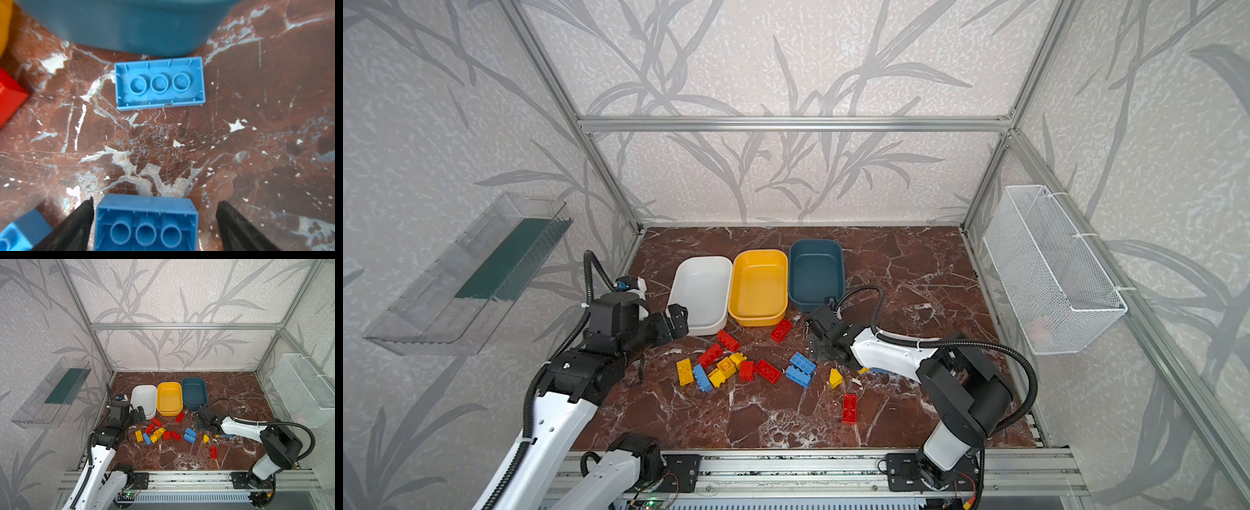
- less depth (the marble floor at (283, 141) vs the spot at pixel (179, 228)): the spot at pixel (179, 228)
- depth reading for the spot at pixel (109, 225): 9.1 cm
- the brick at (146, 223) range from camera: 8.7 cm
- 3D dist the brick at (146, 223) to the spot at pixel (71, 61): 12.8 cm
